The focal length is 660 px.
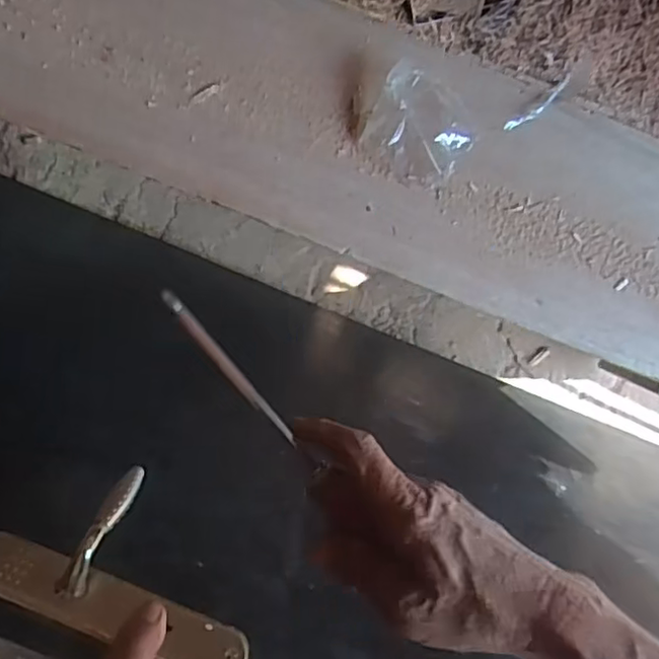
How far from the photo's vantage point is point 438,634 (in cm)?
31.7

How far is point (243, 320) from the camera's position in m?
1.105

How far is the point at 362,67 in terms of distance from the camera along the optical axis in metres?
0.412

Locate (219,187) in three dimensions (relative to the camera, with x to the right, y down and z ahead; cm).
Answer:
(-7.0, -9.1, 42.2)

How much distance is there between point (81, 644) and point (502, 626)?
25.9cm

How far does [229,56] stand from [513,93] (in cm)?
17.6

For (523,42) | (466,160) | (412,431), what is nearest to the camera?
(466,160)

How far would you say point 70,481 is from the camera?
52.0cm

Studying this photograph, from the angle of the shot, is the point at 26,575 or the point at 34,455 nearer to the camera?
the point at 26,575

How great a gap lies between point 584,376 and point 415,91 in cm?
86.3

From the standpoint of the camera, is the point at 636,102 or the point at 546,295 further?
the point at 636,102

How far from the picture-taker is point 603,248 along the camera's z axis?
1.403 ft

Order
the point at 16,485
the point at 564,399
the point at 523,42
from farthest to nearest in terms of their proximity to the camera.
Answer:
1. the point at 564,399
2. the point at 523,42
3. the point at 16,485

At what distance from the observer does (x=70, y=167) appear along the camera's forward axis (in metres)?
1.067

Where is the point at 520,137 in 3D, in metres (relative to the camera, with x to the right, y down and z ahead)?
(0.116, -0.117, 0.412)

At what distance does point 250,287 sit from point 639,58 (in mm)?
706

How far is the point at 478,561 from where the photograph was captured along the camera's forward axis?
1.053 ft

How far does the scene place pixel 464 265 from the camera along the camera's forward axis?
428 mm

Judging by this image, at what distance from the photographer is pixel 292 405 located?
105.3 cm

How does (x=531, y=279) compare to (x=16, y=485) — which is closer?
(x=531, y=279)

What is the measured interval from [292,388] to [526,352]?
0.403m

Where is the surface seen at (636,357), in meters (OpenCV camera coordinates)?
(0.199, 0.018, 0.435)

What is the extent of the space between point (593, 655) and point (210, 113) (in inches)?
14.32
